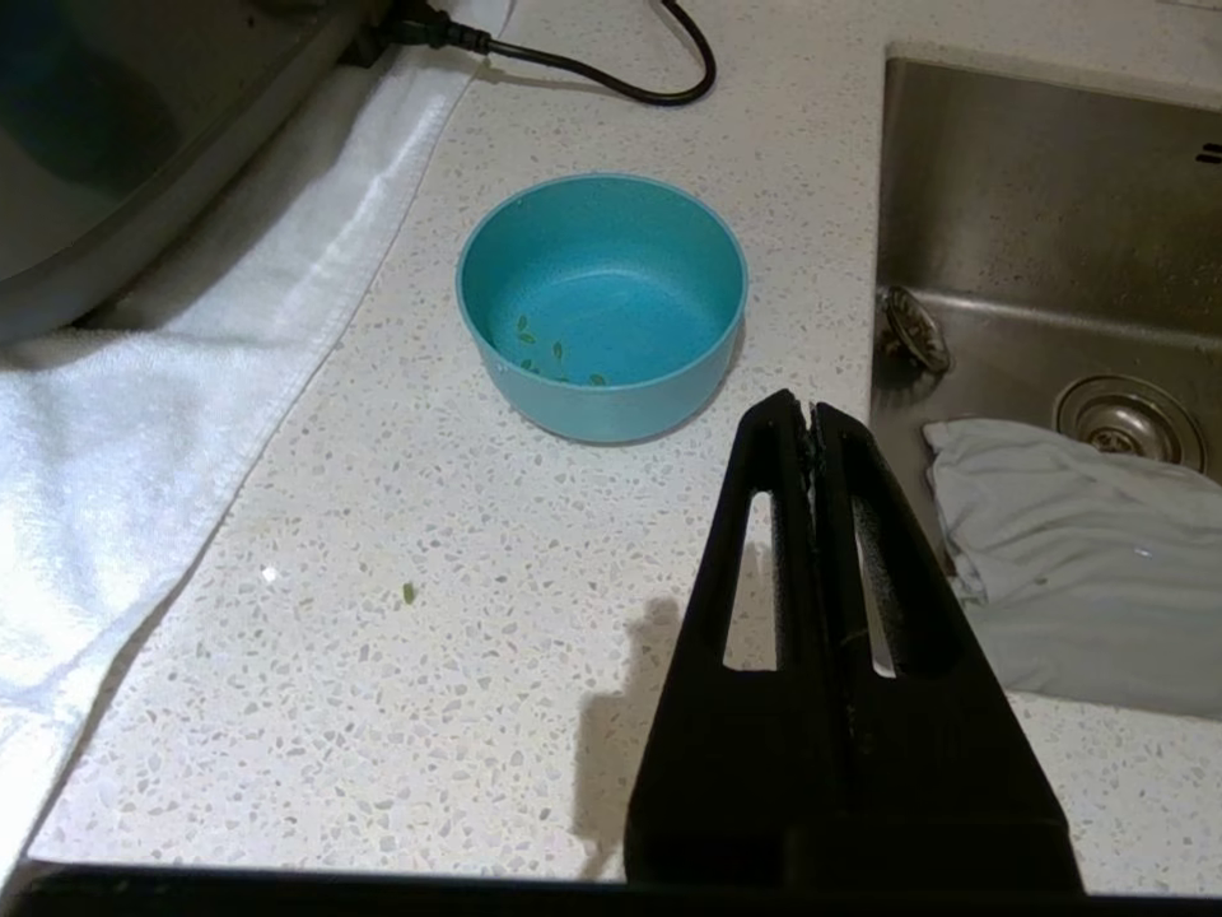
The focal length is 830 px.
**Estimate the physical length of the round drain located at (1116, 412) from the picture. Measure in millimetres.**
roughly 113mm

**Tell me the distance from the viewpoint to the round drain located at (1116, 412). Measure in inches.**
roughly 25.4in

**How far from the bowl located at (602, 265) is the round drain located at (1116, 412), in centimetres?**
roughly 45.7cm

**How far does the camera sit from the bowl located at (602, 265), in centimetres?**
roughly 36.8cm

